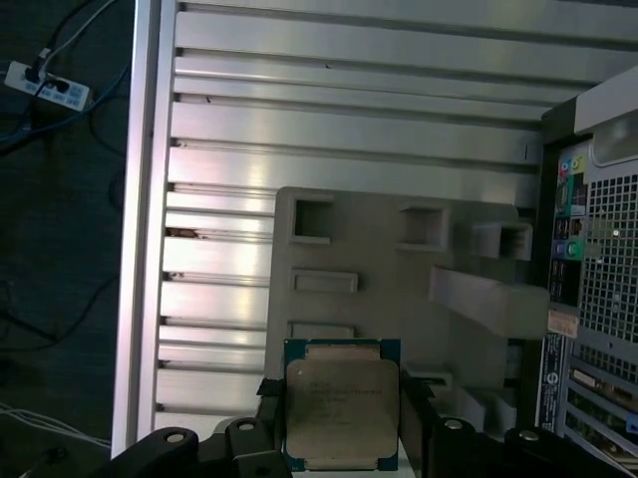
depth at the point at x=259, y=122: 0.346 m
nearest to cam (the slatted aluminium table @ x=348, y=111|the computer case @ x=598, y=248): the computer case
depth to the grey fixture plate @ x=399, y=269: 0.348 m
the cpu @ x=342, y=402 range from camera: 0.143 m
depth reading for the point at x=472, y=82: 0.351 m
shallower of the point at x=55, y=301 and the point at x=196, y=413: the point at x=196, y=413
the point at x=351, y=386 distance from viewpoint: 0.144 m
